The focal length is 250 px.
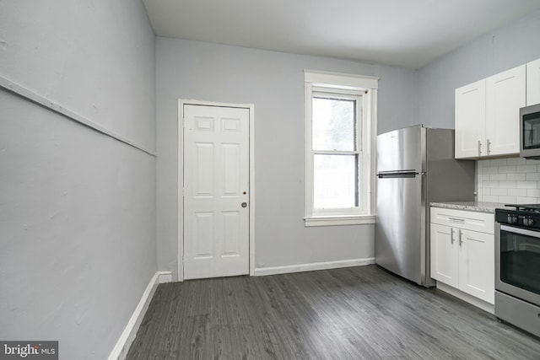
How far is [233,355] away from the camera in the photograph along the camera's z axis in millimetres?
1739

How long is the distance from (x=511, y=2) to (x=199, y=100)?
10.8ft

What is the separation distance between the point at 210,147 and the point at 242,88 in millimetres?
859

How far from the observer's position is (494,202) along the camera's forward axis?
2.77 m

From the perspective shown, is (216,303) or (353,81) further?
(353,81)

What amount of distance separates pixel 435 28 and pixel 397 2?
744 millimetres

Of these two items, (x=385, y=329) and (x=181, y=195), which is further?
(x=181, y=195)

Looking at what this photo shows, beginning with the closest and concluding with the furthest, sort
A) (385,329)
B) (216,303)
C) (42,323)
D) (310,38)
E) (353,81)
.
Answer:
(42,323) → (385,329) → (216,303) → (310,38) → (353,81)

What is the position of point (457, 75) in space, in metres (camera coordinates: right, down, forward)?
(2.43, -1.35, 3.22)

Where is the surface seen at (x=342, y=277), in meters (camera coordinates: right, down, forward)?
(0.90, 1.23, 3.12)

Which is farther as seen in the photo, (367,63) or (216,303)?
(367,63)

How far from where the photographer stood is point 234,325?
2.10m

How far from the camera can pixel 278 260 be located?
3.27 m

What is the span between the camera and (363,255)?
11.8 ft

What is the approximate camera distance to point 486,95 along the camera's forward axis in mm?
2541

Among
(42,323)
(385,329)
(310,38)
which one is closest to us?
(42,323)

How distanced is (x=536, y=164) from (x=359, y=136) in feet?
6.14

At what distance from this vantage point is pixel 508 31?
2699mm

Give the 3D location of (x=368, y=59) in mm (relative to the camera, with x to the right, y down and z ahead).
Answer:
(1388, -1704, 3521)

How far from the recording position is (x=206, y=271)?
10.1 ft

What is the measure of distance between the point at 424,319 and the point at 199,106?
320 cm

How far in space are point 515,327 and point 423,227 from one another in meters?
1.06

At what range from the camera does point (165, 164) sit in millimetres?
2982
